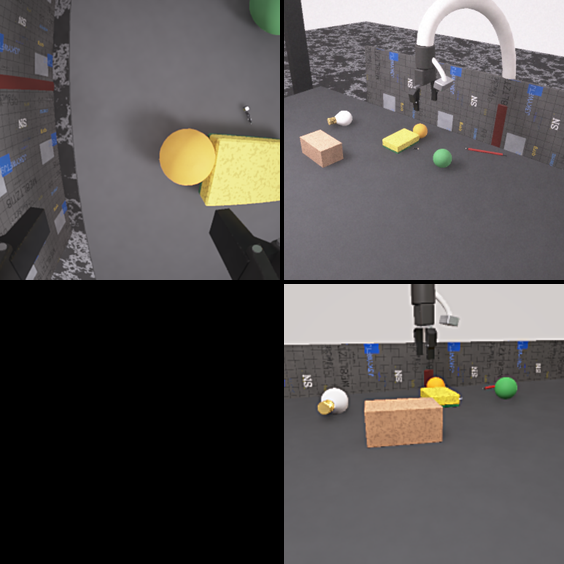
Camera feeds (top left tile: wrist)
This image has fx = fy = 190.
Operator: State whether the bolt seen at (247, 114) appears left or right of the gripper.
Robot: right
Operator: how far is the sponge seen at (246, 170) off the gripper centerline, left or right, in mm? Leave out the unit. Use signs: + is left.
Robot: -116
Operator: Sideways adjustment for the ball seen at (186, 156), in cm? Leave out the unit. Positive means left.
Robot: -4.4
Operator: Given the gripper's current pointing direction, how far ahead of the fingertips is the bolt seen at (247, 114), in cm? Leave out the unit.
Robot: 9.5
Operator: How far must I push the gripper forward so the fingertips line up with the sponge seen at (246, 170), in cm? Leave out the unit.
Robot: 6.9
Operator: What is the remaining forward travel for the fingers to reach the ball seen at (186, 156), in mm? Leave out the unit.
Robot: 53
